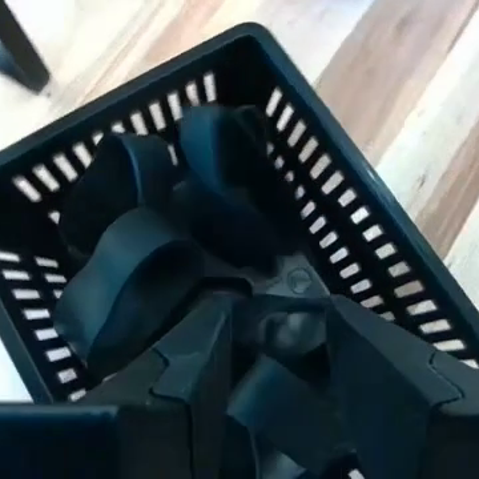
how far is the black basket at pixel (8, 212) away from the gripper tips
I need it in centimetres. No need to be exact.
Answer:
9
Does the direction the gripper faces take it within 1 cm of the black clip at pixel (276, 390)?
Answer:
nope
